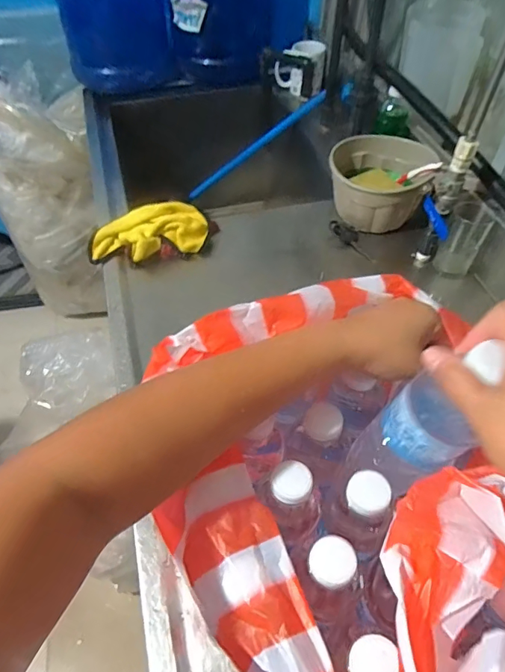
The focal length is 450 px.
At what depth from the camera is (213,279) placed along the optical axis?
778 millimetres

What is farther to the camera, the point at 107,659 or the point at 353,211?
the point at 107,659

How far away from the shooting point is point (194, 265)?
30.98 inches

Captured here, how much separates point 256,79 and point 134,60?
31.9 centimetres

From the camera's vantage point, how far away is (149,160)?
127.7 cm

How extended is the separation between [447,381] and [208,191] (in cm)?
113.2

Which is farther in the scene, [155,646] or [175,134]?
[175,134]

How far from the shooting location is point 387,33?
1060mm

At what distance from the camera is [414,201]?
2.517 ft

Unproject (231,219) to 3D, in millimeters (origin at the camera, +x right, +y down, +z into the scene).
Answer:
(-41, -221, 875)

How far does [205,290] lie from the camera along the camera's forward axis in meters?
0.763

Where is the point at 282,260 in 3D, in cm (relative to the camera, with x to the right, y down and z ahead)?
(5.4, -13.4, 83.1)

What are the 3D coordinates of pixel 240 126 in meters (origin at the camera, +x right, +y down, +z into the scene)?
(-0.036, -0.597, 1.333)

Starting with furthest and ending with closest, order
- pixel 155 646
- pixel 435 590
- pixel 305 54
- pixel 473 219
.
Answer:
pixel 305 54, pixel 473 219, pixel 155 646, pixel 435 590

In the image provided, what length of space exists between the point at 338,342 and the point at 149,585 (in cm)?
33.2

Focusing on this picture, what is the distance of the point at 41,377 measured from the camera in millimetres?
1069

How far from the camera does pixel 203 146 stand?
1336 millimetres

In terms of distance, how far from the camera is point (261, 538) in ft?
0.996

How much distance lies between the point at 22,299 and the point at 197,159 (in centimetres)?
90.8

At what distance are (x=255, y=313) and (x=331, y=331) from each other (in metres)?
0.064

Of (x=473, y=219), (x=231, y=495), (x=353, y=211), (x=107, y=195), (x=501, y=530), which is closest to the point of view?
(x=501, y=530)

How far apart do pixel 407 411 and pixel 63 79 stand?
4.731ft
